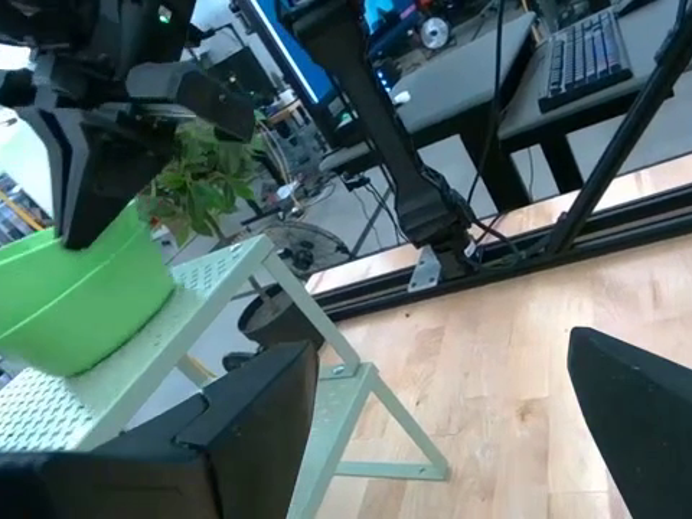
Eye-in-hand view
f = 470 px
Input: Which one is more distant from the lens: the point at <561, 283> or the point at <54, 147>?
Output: The point at <561, 283>
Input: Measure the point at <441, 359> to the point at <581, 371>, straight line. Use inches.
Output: 19.0 inches
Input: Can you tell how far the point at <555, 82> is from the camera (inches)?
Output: 32.4 inches
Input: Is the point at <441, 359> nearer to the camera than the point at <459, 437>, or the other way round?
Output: The point at <459, 437>
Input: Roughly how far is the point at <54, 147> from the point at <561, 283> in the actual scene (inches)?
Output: 20.0 inches
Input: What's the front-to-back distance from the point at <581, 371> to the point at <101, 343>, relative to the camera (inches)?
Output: 7.7 inches
